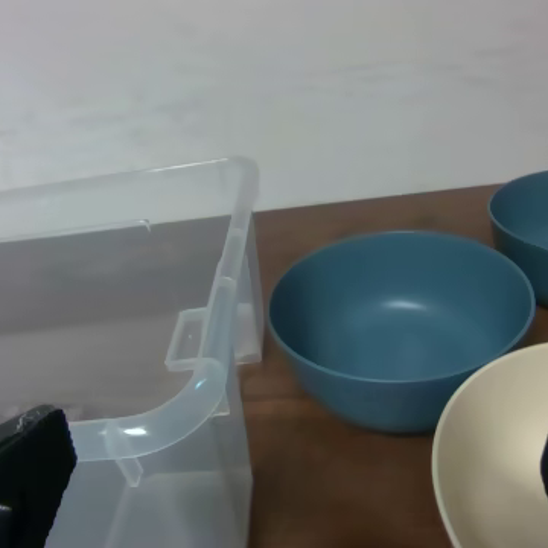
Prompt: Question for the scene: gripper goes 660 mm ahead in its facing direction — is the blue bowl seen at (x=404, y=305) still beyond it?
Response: no

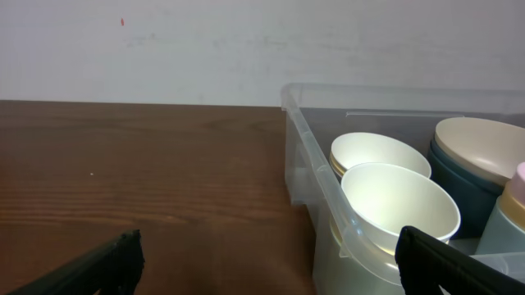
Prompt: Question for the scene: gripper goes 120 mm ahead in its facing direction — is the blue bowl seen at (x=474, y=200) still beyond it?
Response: yes

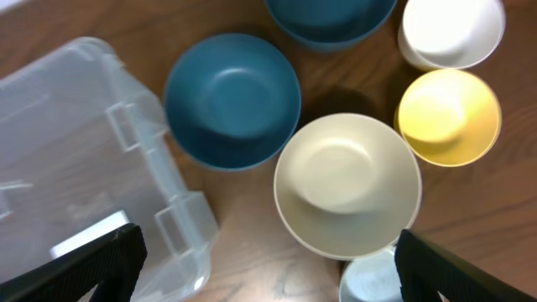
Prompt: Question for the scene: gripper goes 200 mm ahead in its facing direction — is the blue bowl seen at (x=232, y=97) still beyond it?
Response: yes

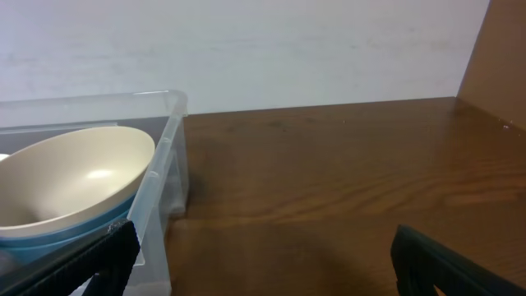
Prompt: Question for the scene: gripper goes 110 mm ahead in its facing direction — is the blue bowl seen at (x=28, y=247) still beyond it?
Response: no

